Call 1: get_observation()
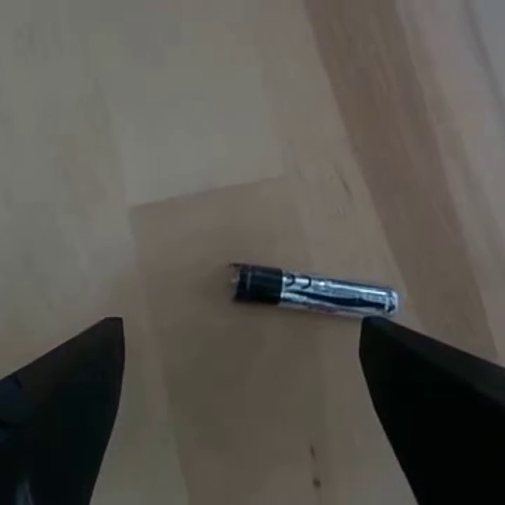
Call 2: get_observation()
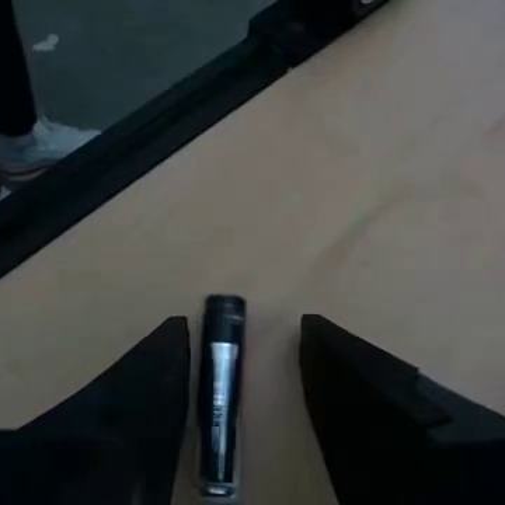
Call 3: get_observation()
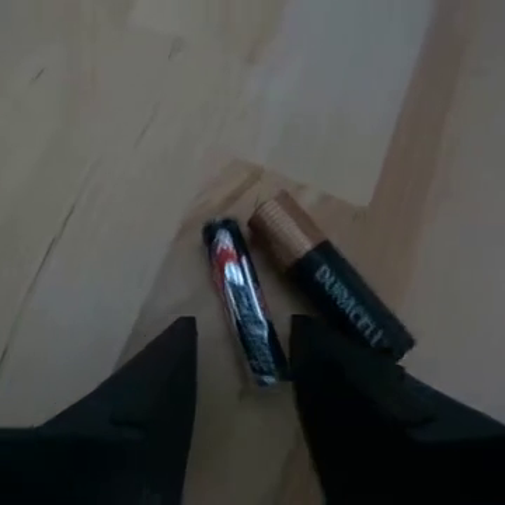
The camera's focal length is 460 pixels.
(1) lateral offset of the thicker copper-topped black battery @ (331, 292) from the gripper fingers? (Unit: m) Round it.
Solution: right by 0.02 m
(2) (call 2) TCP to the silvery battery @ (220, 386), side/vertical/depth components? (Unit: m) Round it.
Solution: left by 0.01 m / down by 0.00 m / back by 0.02 m
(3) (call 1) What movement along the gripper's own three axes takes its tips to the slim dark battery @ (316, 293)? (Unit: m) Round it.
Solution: right by 0.02 m / up by 0.00 m / forward by 0.02 m
